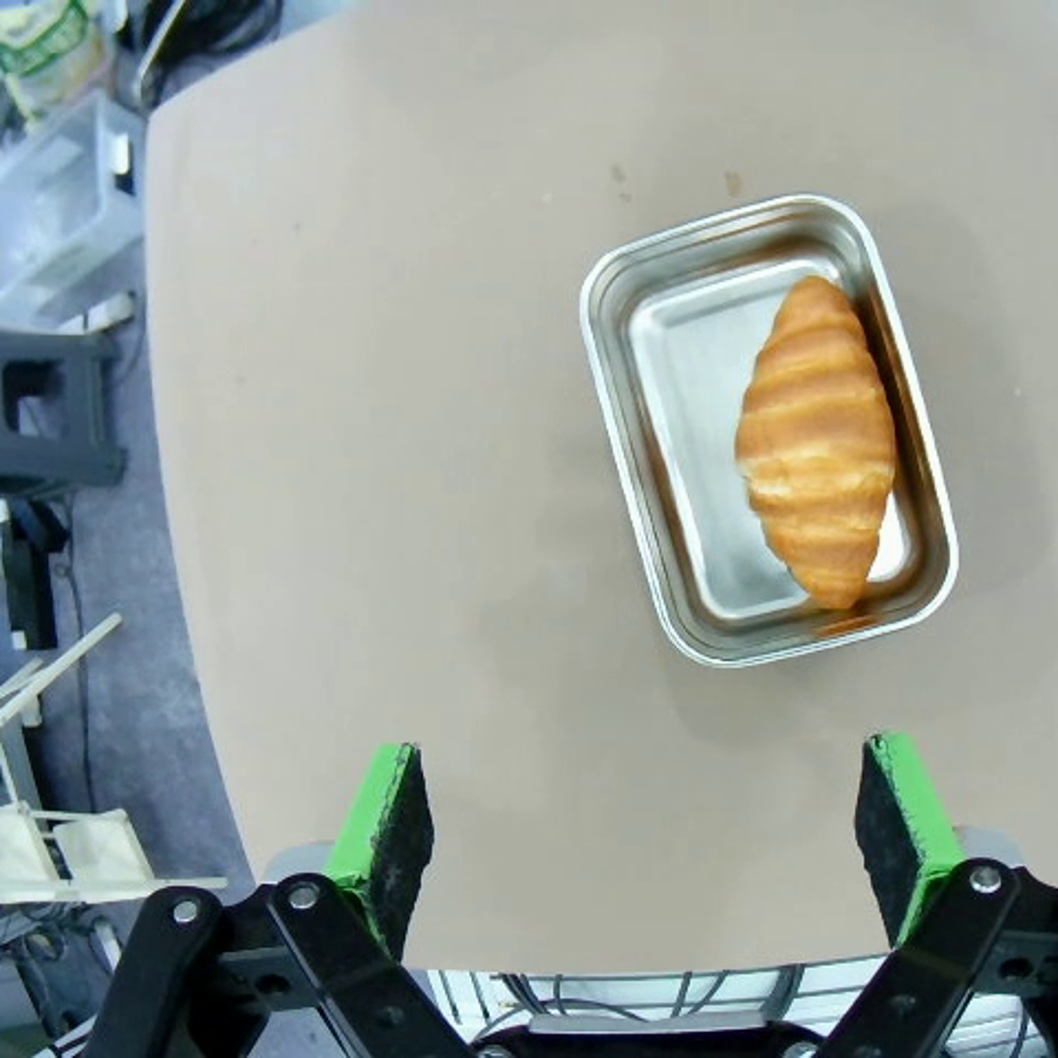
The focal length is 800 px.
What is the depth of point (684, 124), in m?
0.367
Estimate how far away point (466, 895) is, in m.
0.431
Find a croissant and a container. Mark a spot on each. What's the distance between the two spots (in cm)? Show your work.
Croissant: at (816, 439), depth ≈ 32.3 cm
Container: at (677, 307), depth ≈ 37.2 cm
Gap in the image plane ≈ 8.8 cm
Depth gap = 37.2 - 32.3 = 4.9 cm
Straight-line distance = √(gap in the image plane² + depth gap²) = √(8.8² + 4.9²) = 10.1 cm
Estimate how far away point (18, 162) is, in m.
1.411
